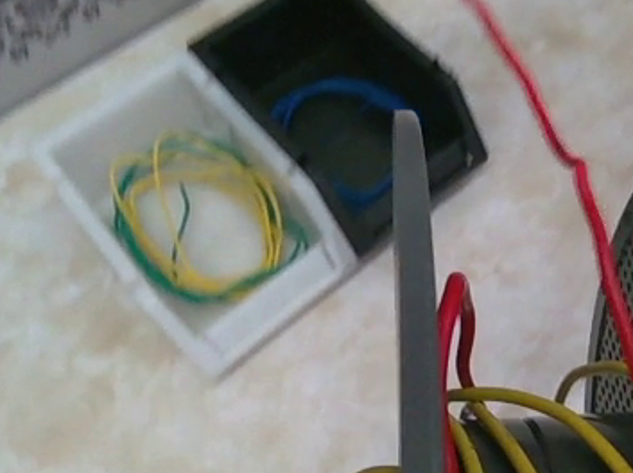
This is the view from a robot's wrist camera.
Question: What's the grasp width for the white box? (Unit: centimetres) Roughly is fine. Digits only.
Answer: 12

Question: What is the longest dimension of the white box? (Unit: centimetres) Roughly is fine. Digits only.
Answer: 19

Question: What's the camera's distance to the white box? (Unit: centimetres) Roughly is fine. Digits only.
Answer: 48

